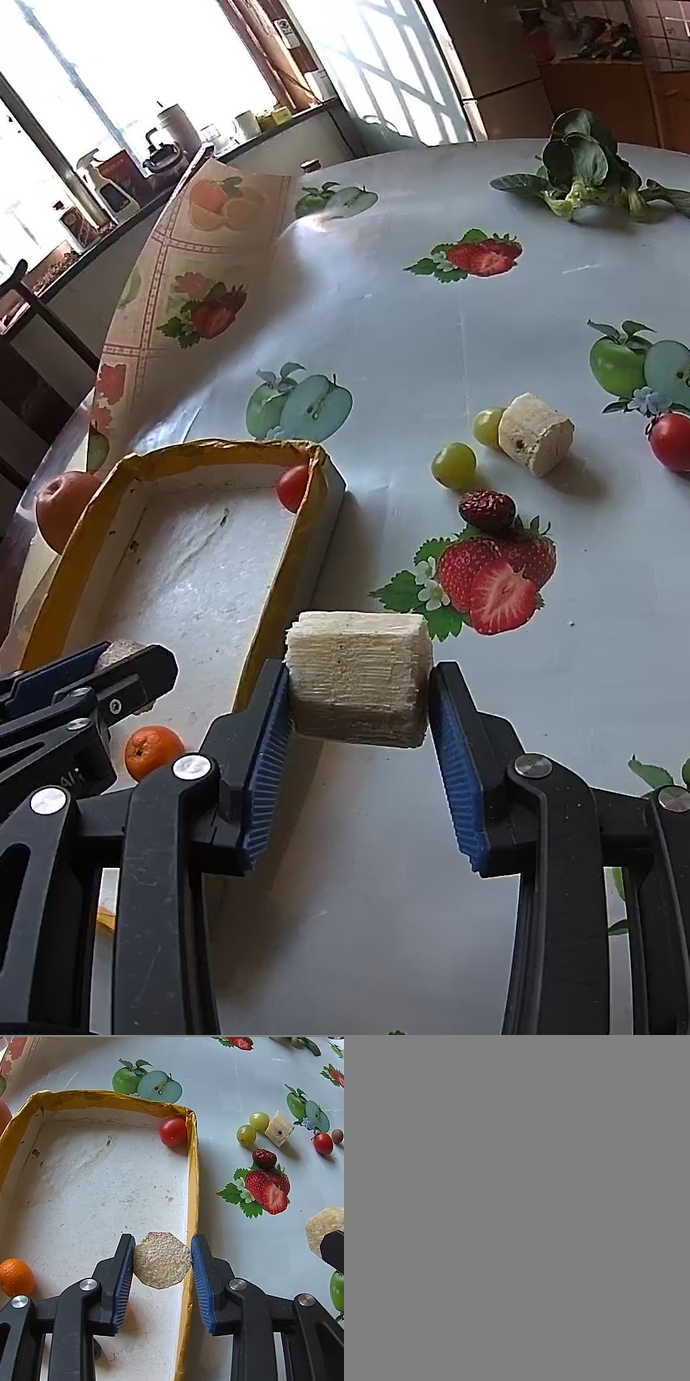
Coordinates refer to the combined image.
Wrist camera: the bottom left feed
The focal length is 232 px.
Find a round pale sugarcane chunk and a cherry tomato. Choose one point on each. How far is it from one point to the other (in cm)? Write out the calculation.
Round pale sugarcane chunk: at (161, 1264), depth: about 10.9 cm
Cherry tomato: at (172, 1131), depth: about 23.0 cm
Gap in the image plane: about 9.2 cm
Depth gap = 23.0 - 10.9 = 12.1 cm
Distance = sqrt(gap in the image plane^2 + depth gap^2) = sqrt(9.2^2 + 12.1^2) = 15.2 cm
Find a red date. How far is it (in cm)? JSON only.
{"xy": [265, 1157], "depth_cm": 24.2}
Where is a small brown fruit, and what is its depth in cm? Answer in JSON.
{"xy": [337, 1135], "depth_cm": 27.6}
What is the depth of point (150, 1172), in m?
0.236
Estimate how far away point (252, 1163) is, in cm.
25.6
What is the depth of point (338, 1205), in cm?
23.7
